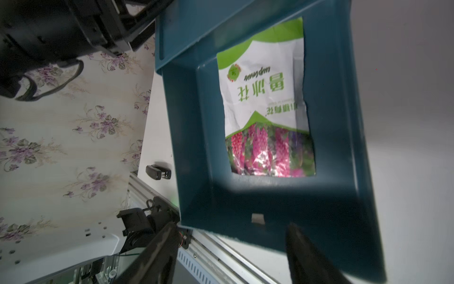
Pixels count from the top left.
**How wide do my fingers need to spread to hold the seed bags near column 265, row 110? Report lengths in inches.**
3.8

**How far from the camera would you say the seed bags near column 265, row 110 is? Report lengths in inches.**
6.9

